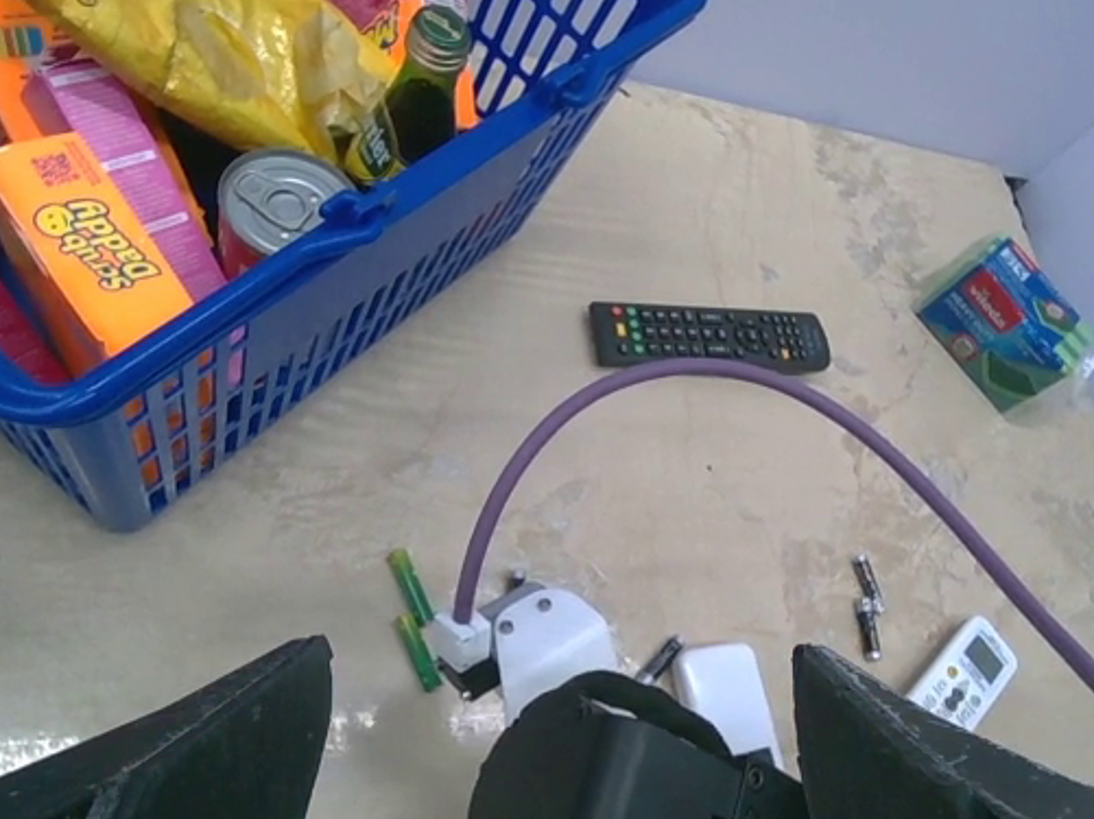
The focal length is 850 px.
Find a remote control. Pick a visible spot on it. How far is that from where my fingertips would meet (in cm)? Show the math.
Where the fingertips would meet: at (558, 665), depth ≈ 14.8 cm
Remote control: at (964, 682), depth ≈ 57.4 cm
Ahead = object depth - fingertip depth = 57.4 - 14.8 = 42.6 cm
Right of the fingertips ≈ 25.1 cm
Down from the fingertips ≈ 8.3 cm
Distance = sqrt(ahead^2 + right^2 + down^2) = sqrt(42.6^2 + 25.1^2 + 8.3^2) = 50.1 cm
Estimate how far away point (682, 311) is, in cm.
59.8
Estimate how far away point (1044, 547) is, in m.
0.69
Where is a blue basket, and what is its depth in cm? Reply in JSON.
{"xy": [143, 429], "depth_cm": 31.8}
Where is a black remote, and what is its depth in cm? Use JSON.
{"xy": [632, 333], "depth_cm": 57.9}
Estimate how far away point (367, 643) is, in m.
0.45
